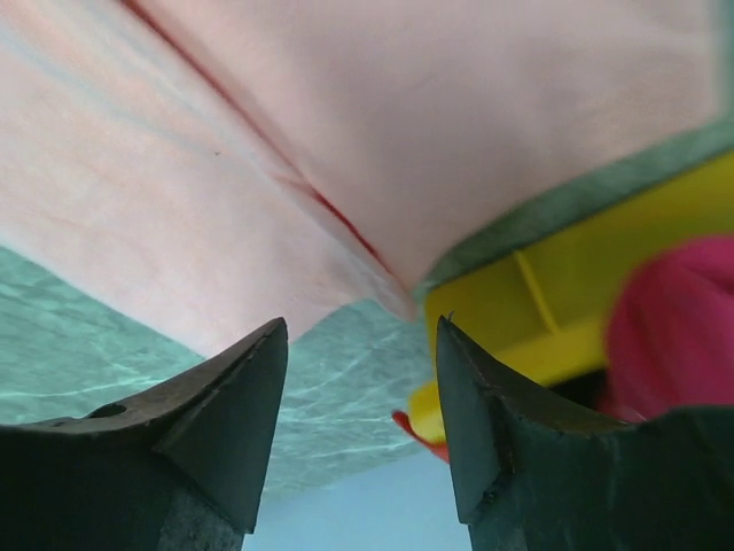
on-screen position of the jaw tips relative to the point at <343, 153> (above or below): Below
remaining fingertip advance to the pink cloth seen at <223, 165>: 1.5in
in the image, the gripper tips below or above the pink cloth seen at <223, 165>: Below
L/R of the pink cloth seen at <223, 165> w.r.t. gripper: Left
